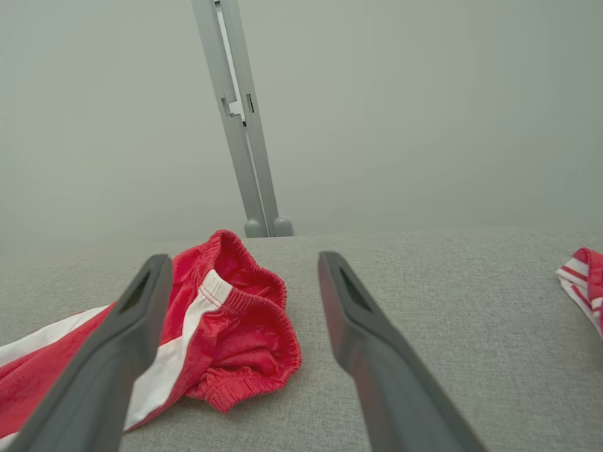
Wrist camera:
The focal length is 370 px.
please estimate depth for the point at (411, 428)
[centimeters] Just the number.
6.6
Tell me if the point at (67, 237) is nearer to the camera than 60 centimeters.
nope
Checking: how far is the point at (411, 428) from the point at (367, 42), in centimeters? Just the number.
66.1
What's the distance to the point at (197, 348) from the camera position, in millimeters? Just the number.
231
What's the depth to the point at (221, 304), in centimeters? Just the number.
24.1
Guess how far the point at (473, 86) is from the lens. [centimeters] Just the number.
64.5
